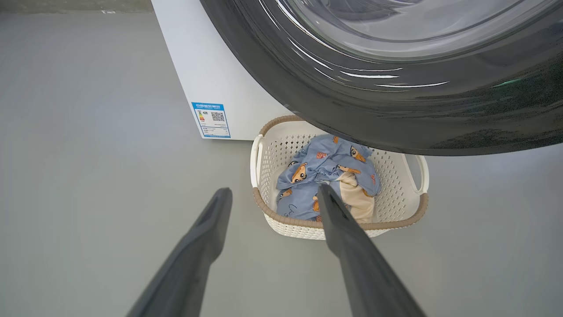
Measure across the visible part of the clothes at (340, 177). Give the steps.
Actual span ≈ 19.4 cm
Edge pixels: (280, 174), (380, 180)
Span in the image = √((380 - 280)² + (180 - 174)²) = 100 px
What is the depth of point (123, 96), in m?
0.604
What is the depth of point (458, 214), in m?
0.450
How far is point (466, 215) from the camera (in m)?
0.450
